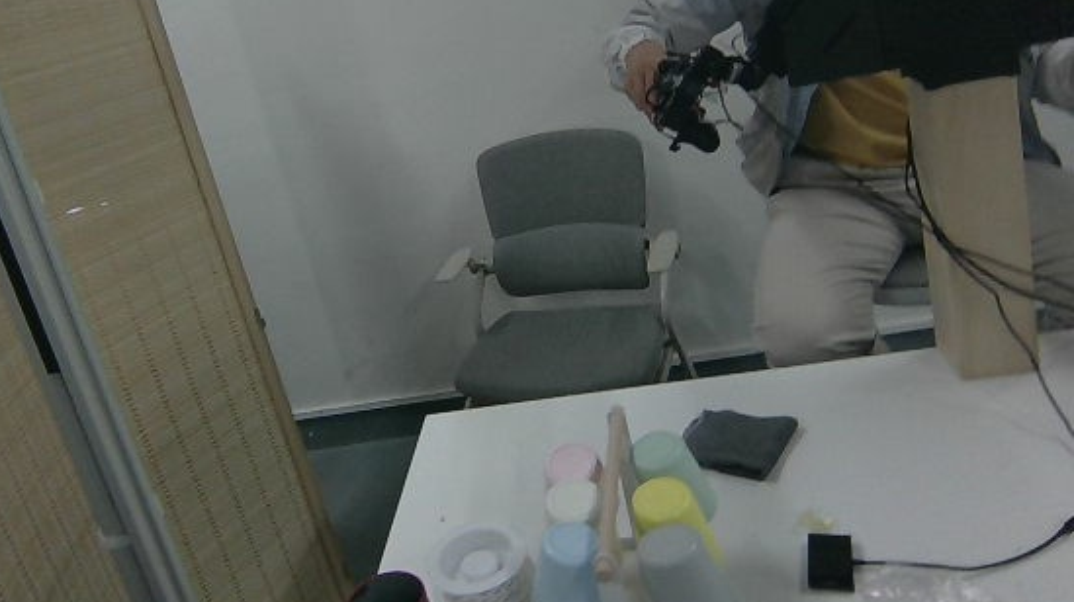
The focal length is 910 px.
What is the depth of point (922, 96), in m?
1.014
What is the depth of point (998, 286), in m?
1.015
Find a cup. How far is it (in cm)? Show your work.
Pixel: (664, 456)
Endpoints: (634, 444), (711, 487)
Size in pixels = √((711 − 634)² + (487 − 444)²) = 88 px
Real size ≈ 7.8 cm
Distance from the camera = focal length × real size ÷ size in pixels = 910 × 7.8 ÷ 88 = 80.7 cm
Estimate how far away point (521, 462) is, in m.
1.134
